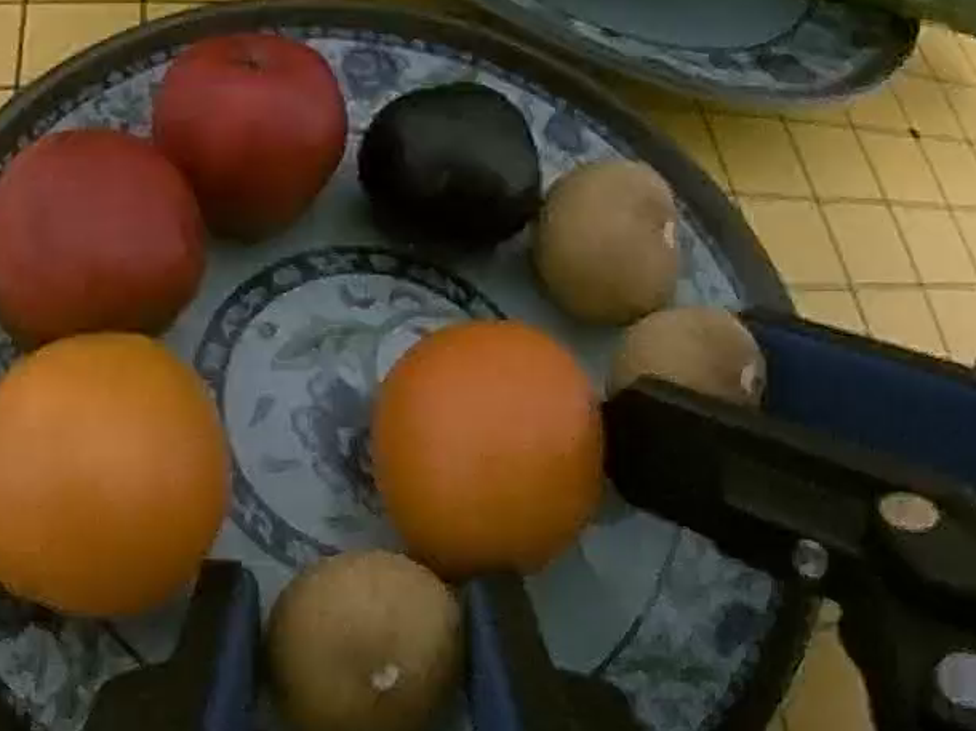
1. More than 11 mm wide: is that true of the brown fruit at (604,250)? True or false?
true
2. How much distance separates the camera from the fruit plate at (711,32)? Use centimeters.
roughly 20.7 cm
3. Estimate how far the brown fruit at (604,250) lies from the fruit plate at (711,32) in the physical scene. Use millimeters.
roughly 95 mm
